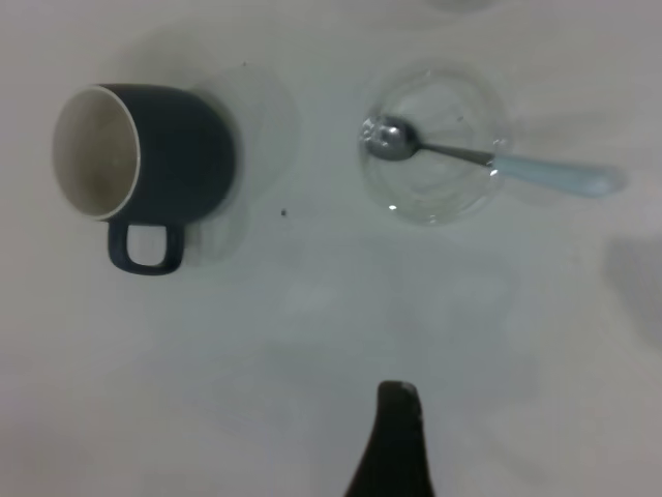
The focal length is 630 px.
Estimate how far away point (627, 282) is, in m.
0.324
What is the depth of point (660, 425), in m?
0.321
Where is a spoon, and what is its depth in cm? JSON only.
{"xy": [389, 137], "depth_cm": 38.0}
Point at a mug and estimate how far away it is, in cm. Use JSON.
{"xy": [143, 152], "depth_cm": 36.1}
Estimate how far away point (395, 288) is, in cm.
38.7
